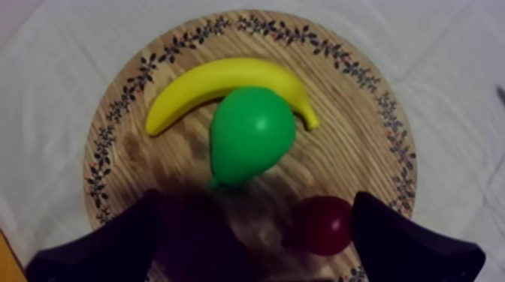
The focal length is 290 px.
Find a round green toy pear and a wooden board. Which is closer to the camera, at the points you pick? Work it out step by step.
Round green toy pear: pixel (253, 129), depth ≈ 21.3 cm
Wooden board: pixel (351, 157), depth ≈ 26.5 cm
Comparison: 21.3 < 26.5
Closer: round green toy pear
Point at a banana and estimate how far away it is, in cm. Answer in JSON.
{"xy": [225, 74], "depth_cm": 25.2}
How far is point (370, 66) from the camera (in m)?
0.28
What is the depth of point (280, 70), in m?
0.26
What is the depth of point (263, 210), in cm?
26.0
